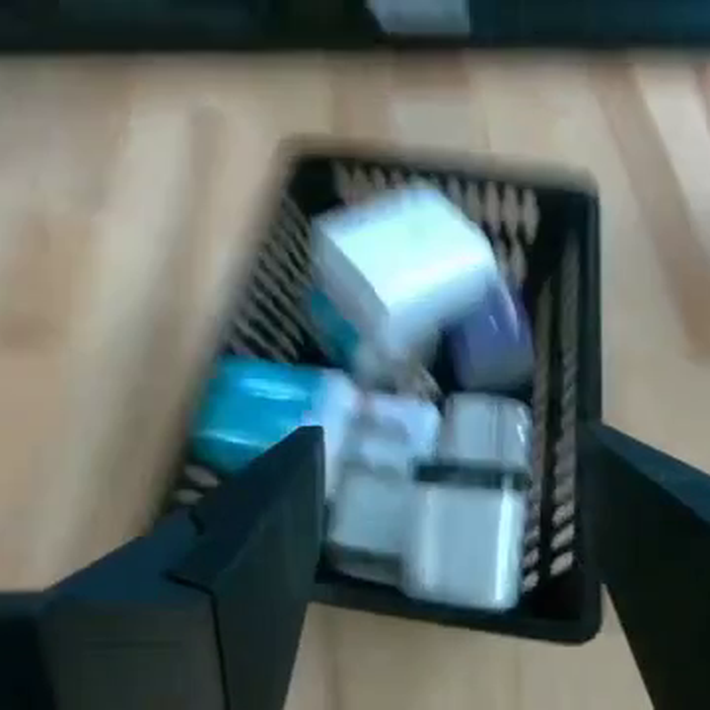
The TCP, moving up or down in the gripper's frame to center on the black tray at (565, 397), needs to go 2.4 centimeters down.
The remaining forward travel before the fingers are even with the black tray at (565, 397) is 7.6 centimeters.
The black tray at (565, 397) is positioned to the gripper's right.
